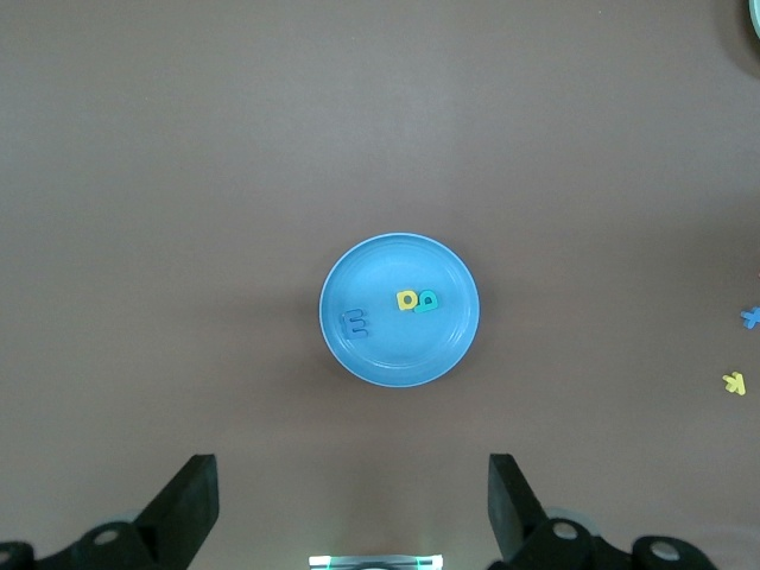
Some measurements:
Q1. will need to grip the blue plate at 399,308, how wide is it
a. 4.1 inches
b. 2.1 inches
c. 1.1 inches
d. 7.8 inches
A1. d.

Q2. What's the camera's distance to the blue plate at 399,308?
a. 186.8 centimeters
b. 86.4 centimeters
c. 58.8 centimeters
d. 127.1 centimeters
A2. c.

